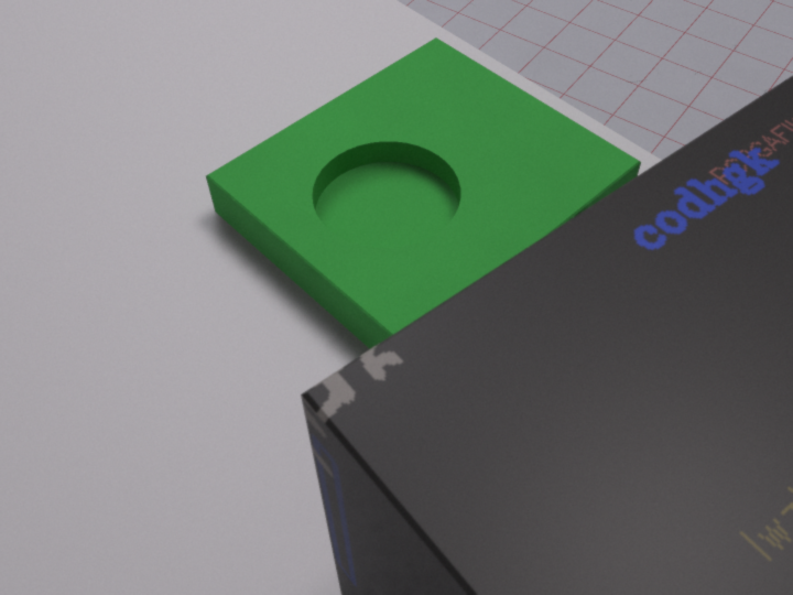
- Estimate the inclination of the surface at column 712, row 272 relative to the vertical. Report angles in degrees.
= 90
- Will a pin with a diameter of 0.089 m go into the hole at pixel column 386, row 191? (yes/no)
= No
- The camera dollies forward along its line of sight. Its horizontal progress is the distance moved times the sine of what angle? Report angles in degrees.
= 38
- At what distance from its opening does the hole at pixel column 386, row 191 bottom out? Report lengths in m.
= 0.008
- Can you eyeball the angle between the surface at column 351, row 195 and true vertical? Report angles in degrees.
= 90
